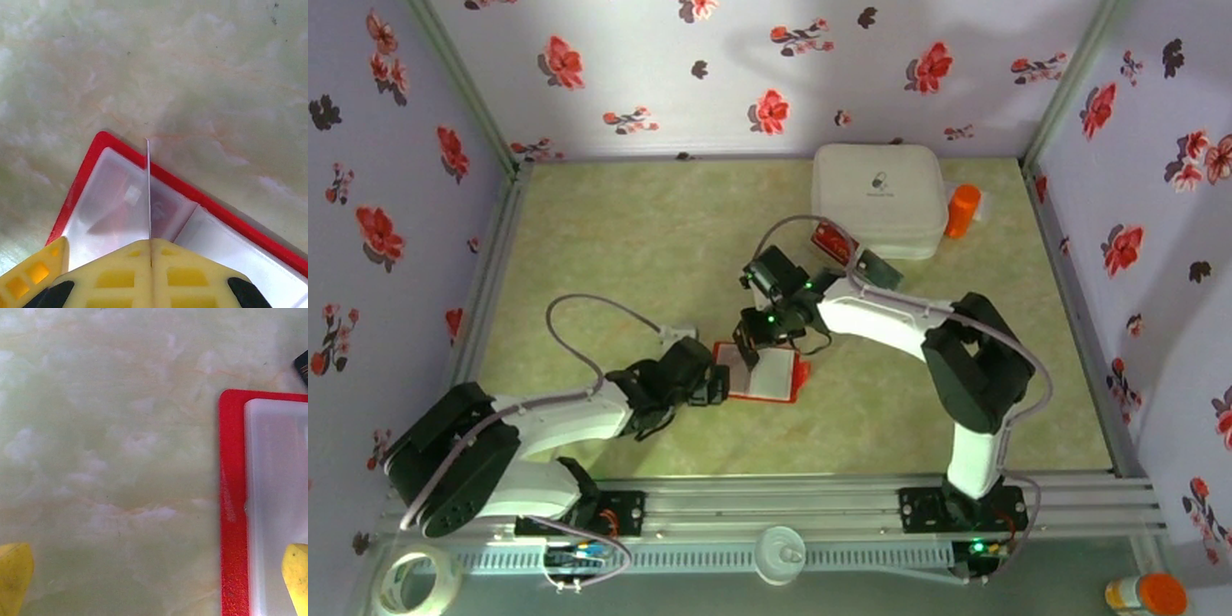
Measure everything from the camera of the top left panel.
[request] Tell me the distance from the viewpoint to the thin card at (148,186). No need to be exact.
[reply] 15 centimetres
[request] Distance of point (146,117) from the lens? No need to be exact.
[reply] 15 centimetres
[request] At what distance from the camera does point (211,47) appear? No need to be exact.
[reply] 13 centimetres
[request] what is distance of point (193,19) to the camera
No need to be exact.
[reply] 14 centimetres
[request] what is distance between point (211,47) and the thin card at (148,186)
No need to be exact.
[reply] 9 centimetres
[request] Could you estimate how far point (111,112) is from the camera? No need to be exact.
[reply] 16 centimetres
[request] Give me the depth of point (33,84). No need to be exact.
[reply] 18 centimetres
